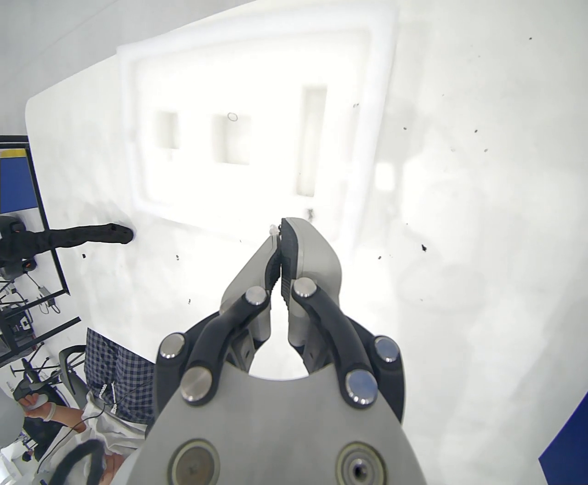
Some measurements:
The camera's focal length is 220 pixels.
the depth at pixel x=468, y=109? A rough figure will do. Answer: Around 171 mm
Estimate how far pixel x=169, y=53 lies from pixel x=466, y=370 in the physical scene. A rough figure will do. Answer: Around 485 mm
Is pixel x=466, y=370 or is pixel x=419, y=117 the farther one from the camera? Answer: Pixel x=466, y=370
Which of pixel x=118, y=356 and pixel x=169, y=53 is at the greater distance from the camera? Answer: Pixel x=118, y=356
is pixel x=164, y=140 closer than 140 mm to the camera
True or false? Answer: False
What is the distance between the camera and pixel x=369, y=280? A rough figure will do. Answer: Around 248 mm
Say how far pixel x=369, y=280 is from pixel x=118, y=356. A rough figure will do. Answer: Around 913 mm
